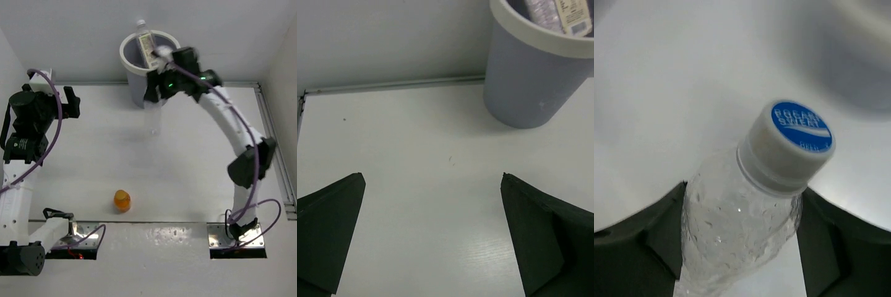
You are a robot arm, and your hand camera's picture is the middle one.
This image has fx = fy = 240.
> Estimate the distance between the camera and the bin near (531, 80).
It's 0.449 m away.
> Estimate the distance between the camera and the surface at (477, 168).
It's 0.546 m away.
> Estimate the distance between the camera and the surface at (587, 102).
It's 0.652 m away.
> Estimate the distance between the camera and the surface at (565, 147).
It's 0.580 m away.
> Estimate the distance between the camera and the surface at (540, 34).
It's 0.358 m away.
